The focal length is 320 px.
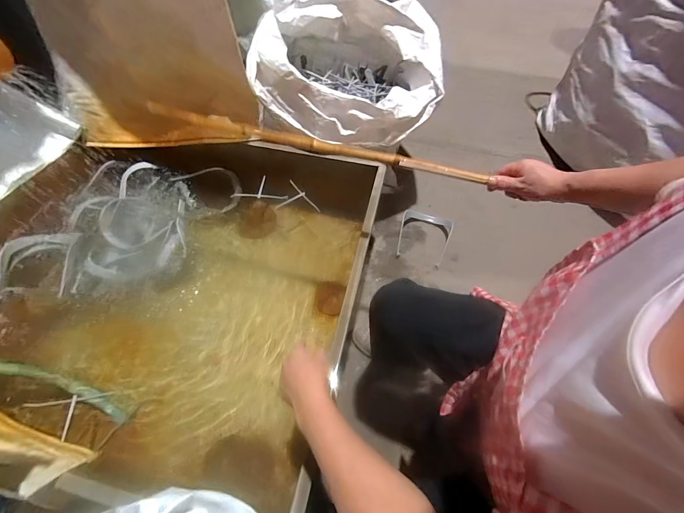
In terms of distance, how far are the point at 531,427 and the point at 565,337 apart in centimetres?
7.2

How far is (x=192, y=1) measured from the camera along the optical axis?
0.66 meters

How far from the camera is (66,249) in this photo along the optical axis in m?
0.82

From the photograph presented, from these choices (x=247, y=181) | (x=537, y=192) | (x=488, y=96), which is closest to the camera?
(x=537, y=192)

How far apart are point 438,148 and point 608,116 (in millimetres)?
530

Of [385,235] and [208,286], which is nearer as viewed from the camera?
[208,286]

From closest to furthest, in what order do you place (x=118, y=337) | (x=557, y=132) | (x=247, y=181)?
1. (x=118, y=337)
2. (x=247, y=181)
3. (x=557, y=132)

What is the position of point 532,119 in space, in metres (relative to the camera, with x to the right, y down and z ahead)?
(0.823, -0.593, 1.388)

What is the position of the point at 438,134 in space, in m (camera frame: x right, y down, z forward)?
(0.392, -0.497, 1.305)

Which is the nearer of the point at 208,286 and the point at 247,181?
the point at 208,286

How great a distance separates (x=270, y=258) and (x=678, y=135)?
3.799 ft

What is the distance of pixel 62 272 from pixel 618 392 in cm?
99.8

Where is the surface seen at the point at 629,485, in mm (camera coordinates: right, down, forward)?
(140, 111, 156)

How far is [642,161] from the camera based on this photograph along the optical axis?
3.114 ft

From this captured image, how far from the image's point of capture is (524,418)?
0.23 meters

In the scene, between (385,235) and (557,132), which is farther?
(557,132)

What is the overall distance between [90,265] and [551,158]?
155.2 cm

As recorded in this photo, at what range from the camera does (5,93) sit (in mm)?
786

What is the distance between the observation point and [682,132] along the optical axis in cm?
85.2

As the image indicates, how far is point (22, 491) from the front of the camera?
0.44 meters

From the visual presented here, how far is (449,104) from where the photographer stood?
1.41m

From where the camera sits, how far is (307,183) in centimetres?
100.3

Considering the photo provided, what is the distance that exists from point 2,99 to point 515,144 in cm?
161.8
